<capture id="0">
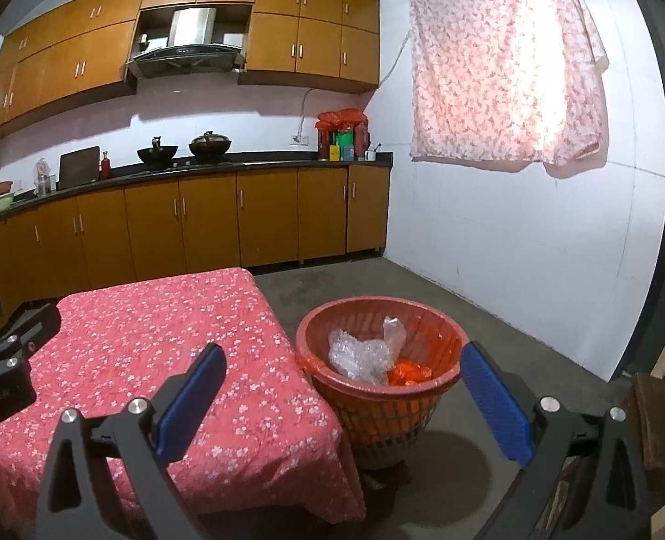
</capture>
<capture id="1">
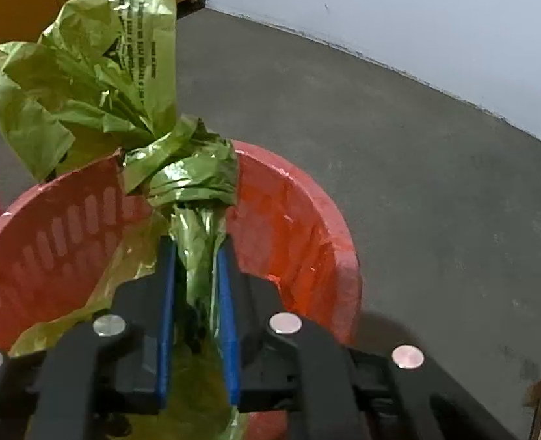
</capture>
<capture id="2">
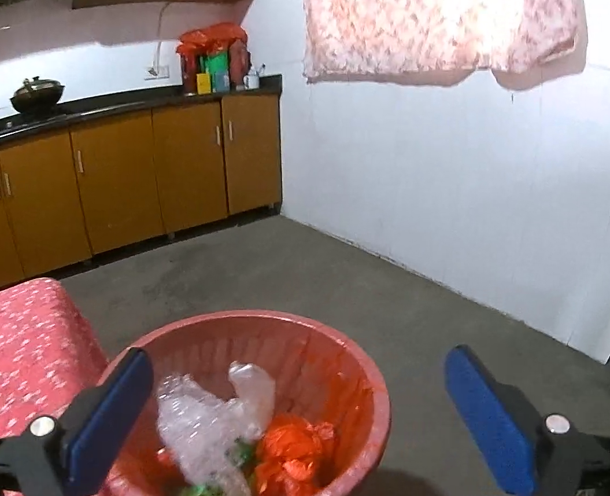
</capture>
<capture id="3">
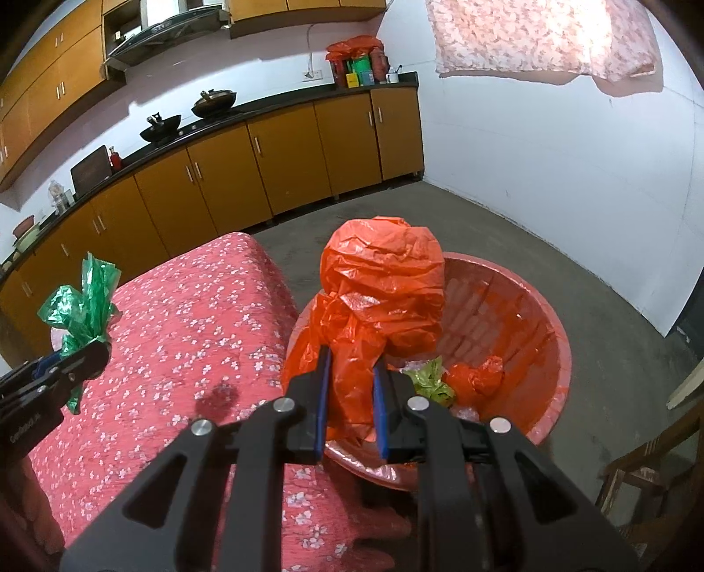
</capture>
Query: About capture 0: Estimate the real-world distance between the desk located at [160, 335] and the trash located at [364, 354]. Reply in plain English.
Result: Looks like 34.2 centimetres.
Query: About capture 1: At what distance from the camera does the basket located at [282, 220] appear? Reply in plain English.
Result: Its depth is about 31.1 centimetres.
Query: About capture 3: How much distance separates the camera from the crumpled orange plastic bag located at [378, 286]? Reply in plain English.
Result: Depth: 11.1 centimetres.
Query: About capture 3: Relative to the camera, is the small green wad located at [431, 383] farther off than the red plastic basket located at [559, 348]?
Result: Yes
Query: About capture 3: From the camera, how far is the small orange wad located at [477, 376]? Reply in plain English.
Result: Approximately 29.8 centimetres.
